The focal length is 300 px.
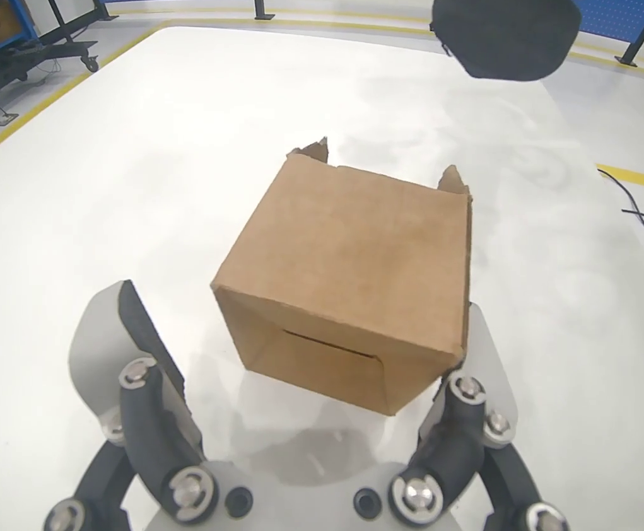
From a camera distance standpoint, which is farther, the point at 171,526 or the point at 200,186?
the point at 200,186

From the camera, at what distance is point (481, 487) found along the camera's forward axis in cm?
13.1

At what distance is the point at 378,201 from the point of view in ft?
0.404

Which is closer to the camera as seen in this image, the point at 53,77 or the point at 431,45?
the point at 53,77

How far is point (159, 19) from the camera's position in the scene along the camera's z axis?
2.616 metres

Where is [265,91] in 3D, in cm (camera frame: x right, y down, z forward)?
(-6.6, -20.5, 36.4)

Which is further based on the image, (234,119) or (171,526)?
(234,119)

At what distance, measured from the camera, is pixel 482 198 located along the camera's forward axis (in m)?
0.266

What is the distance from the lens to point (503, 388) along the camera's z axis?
8.5 centimetres

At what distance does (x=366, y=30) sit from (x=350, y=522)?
3044 millimetres

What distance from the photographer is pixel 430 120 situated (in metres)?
0.343

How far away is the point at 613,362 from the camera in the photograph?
0.177m

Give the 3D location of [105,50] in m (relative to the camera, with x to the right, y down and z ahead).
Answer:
(-1.600, -1.599, 2.153)

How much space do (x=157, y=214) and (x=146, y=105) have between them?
0.185 m

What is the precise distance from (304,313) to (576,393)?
0.174 m

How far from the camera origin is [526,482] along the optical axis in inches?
2.65

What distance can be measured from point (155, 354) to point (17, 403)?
0.408 ft

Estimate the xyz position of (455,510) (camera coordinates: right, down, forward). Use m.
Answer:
(0.060, 0.109, 0.125)

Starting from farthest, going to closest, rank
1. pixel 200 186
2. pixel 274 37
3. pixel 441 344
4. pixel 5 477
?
pixel 274 37, pixel 200 186, pixel 5 477, pixel 441 344

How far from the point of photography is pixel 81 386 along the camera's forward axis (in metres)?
0.076

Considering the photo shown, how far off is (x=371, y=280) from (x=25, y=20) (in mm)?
3339

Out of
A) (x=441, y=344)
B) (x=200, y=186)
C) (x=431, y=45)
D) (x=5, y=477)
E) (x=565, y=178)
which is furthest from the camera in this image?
(x=431, y=45)

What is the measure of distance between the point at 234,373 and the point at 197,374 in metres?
0.020
